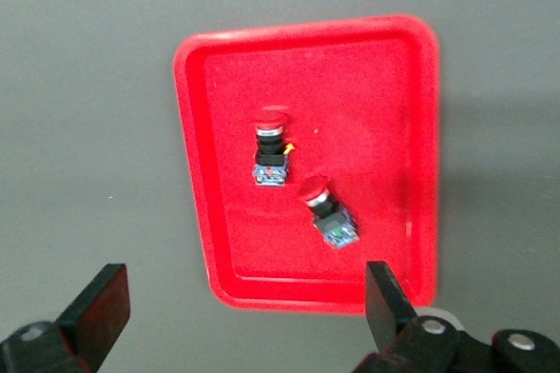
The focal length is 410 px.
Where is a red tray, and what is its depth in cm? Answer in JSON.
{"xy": [353, 83], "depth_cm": 43.0}
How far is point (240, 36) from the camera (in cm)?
42.3
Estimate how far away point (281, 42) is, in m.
0.423
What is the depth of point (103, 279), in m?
0.136
